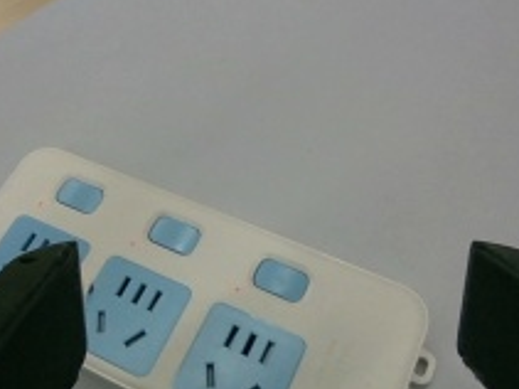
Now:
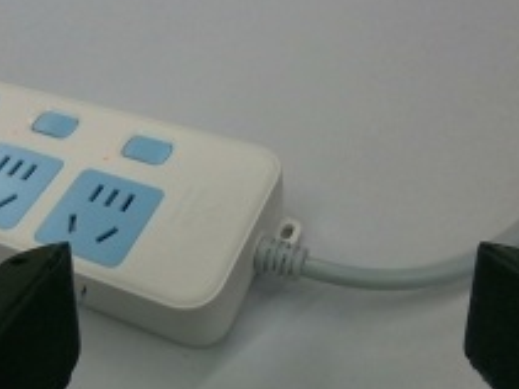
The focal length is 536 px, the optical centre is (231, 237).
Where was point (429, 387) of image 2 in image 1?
out of view
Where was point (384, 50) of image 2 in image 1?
[517, 117]
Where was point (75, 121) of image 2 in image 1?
[196, 232]
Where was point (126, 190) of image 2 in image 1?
[264, 336]
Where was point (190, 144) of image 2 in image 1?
[328, 276]
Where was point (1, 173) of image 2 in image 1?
[123, 299]
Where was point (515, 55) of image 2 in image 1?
out of view
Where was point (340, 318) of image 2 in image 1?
out of view
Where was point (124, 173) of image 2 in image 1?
[259, 312]
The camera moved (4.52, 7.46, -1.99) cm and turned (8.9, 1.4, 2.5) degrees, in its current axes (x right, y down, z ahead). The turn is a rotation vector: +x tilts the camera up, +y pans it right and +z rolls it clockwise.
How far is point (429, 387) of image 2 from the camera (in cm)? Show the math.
Match in image 1: out of view, so can't triangulate
Estimated depth ≈ 17.2 cm
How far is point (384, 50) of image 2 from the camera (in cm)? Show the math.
Match in image 1: (517, 117)
Lens distortion: small
With the camera's turn undone = (517, 117) rotated by (-8.9, -1.4, -2.5) degrees = (490, 192)
Disparity in y = 192 − 50 = 142 px
Pixels from centre = 192 − 237 = -45 px
Depth = (focal length × move down − pixels from centre × move ahead) / disparity = (536 × 7.46 − (-45) × (-1.99)) / 142 = (3998.56 − 89.55) / 142 = 3909.01 / 142 = 27.5 cm
